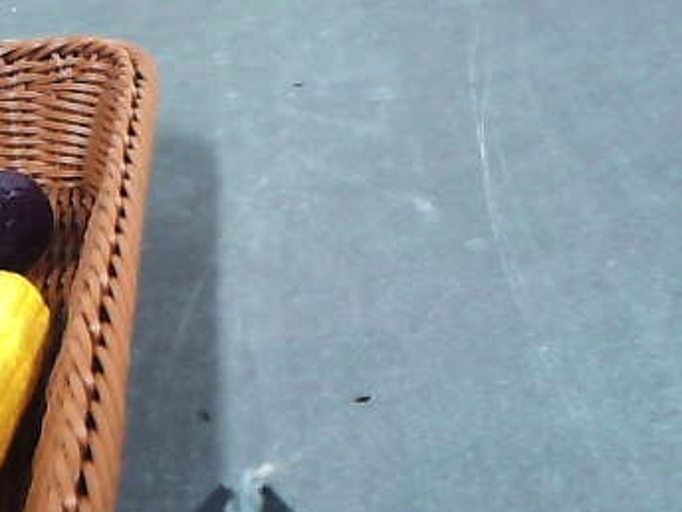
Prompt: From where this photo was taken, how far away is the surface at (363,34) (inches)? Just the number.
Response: 21.1

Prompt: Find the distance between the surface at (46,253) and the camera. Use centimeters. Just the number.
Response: 34.4

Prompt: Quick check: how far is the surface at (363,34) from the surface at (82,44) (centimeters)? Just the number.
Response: 20.7

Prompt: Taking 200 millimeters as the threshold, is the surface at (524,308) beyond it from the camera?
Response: yes

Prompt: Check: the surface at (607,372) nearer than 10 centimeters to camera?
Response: no

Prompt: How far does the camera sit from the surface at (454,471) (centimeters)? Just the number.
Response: 27.3

